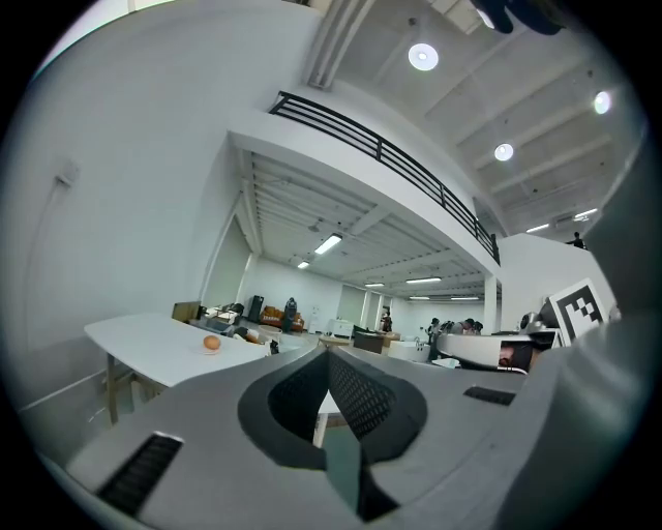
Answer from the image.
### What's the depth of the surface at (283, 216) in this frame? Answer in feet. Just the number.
10.3

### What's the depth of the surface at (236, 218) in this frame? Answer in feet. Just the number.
9.6

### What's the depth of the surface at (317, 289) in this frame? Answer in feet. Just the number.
22.3

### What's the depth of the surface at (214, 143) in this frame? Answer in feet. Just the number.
3.2

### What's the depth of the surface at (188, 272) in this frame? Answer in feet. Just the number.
4.3

